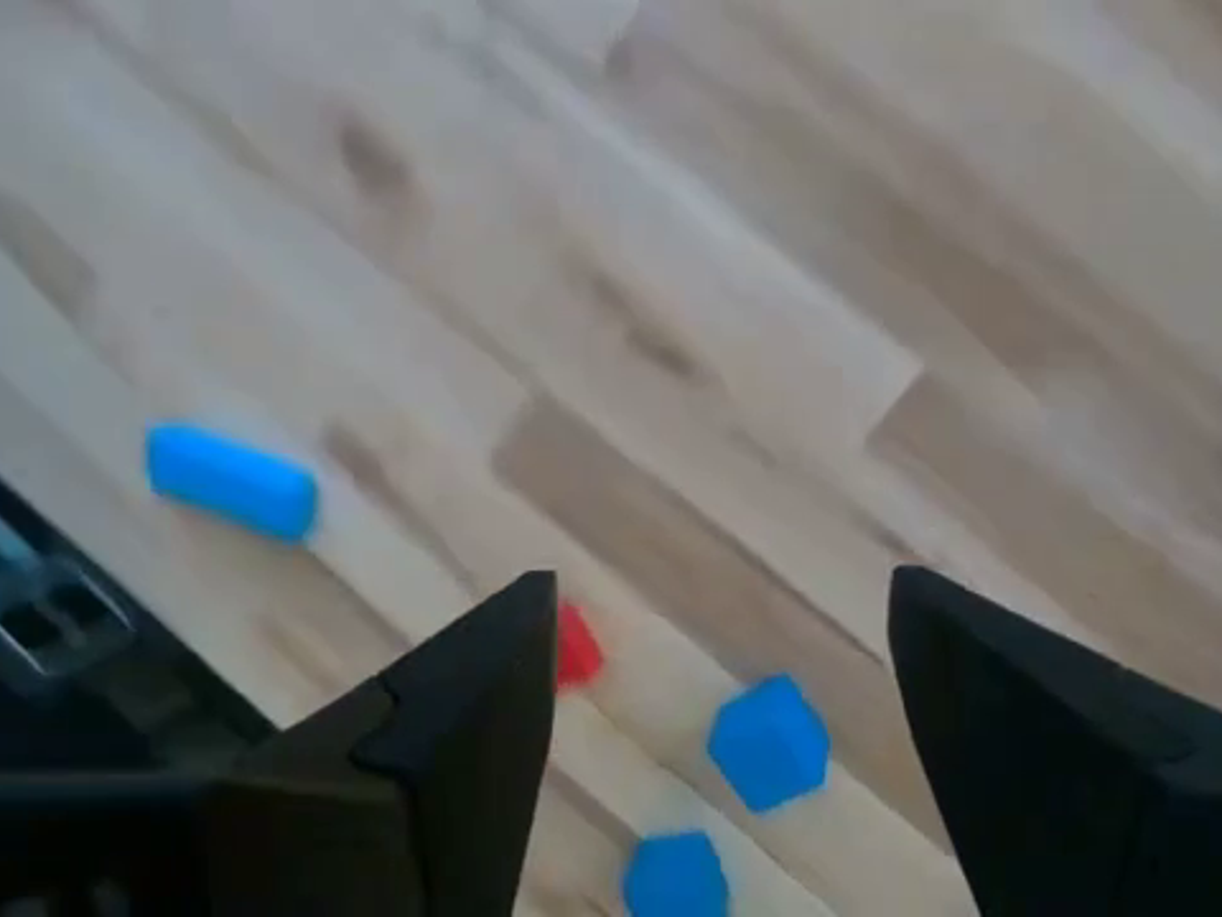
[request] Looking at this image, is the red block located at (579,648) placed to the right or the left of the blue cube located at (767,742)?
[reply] Left
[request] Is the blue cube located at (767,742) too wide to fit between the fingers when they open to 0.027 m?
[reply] Yes
